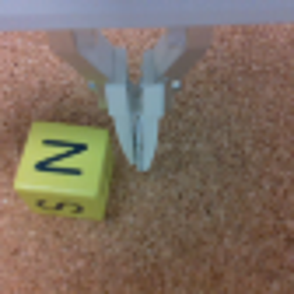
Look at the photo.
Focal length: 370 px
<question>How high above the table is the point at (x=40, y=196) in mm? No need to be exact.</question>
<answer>28</answer>
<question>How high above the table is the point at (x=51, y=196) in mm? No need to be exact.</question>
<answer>29</answer>
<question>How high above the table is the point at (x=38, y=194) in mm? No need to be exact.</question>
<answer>30</answer>
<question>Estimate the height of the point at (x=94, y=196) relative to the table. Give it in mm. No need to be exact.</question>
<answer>34</answer>
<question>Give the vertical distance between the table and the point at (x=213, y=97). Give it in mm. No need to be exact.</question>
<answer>0</answer>
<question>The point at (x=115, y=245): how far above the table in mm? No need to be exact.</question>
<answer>0</answer>
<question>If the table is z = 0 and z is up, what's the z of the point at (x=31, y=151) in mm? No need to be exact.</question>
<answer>36</answer>
